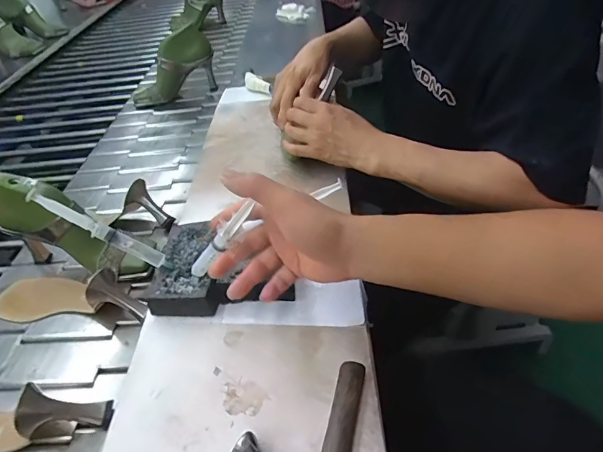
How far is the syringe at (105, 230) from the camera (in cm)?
45.7
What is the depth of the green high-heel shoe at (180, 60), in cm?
103.8
